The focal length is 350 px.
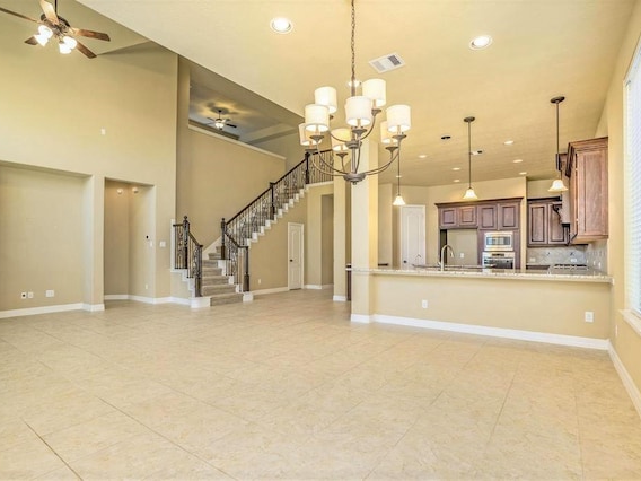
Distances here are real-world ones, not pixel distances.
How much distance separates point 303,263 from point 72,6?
8.05 meters

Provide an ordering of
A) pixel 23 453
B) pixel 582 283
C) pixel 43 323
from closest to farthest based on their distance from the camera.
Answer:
pixel 23 453 < pixel 582 283 < pixel 43 323

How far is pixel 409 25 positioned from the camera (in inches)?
117

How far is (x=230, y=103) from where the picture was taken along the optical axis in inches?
425

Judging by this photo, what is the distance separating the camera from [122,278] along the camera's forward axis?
27.7 ft

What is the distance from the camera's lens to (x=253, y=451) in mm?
2103

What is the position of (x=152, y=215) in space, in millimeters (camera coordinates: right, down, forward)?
(-3756, -566, 7859)

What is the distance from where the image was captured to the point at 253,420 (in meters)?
2.47

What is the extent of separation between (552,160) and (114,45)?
29.6 ft

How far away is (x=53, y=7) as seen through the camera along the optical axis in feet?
15.0

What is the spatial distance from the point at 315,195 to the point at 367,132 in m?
8.00

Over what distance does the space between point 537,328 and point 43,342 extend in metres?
6.47

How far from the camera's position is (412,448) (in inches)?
84.4

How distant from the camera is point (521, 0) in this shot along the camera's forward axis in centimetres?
268

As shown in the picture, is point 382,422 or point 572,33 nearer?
point 382,422

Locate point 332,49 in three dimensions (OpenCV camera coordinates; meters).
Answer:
(0.11, -1.80, 3.33)

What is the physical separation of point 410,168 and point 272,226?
420 centimetres

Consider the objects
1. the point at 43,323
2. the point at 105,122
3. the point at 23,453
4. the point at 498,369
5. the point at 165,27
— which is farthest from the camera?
the point at 105,122

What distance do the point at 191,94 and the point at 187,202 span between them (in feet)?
11.3

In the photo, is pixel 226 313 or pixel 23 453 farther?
pixel 226 313

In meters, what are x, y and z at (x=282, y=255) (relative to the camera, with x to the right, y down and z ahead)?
(-1.14, 0.46, 10.54)

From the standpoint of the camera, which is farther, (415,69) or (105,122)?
(105,122)

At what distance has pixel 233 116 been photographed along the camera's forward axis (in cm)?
1185
